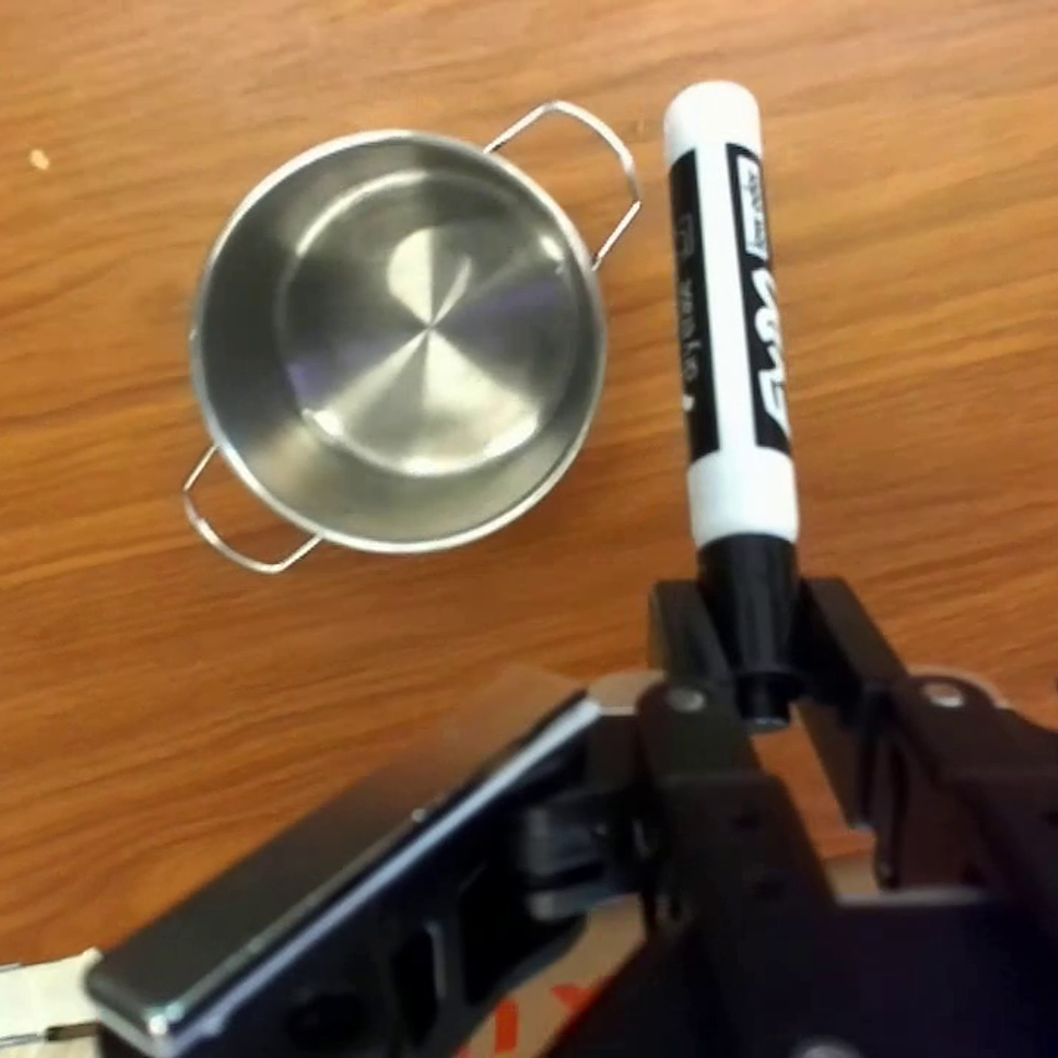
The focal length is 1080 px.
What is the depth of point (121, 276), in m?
0.318
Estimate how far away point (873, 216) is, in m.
0.314
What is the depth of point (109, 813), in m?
0.364
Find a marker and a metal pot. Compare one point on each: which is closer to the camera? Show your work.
Marker: pixel (744, 497), depth ≈ 17.3 cm
Metal pot: pixel (397, 313), depth ≈ 31.5 cm
Compare the depths: 17.3 < 31.5
Closer: marker
